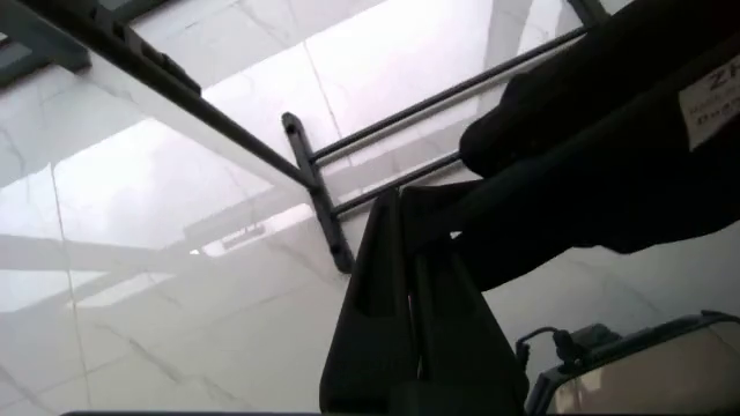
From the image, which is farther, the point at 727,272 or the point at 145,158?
the point at 145,158

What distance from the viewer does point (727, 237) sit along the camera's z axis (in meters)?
0.731

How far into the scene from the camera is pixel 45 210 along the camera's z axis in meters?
1.004

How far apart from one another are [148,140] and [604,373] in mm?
1094

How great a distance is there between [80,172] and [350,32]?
803 millimetres

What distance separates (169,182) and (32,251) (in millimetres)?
417

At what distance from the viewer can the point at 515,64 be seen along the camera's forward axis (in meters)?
0.842

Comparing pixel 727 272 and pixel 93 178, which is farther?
pixel 93 178

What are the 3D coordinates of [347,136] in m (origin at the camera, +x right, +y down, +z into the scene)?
(-0.042, -0.172, 0.906)

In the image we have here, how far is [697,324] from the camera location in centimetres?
51.6

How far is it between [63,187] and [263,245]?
592 mm

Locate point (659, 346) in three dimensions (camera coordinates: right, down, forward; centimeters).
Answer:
(40.1, 18.7, 51.0)

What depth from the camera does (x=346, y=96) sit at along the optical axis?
3.023ft

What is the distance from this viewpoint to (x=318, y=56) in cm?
95.2

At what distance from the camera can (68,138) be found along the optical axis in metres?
1.027

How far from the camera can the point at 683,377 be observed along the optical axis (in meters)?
0.496

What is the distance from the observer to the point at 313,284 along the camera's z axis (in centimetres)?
86.1

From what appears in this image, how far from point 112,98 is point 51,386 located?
752 mm

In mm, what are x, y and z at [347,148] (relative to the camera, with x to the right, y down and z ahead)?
(-42, -144, 904)

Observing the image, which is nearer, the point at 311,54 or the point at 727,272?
the point at 727,272

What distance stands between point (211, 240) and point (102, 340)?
0.368 m
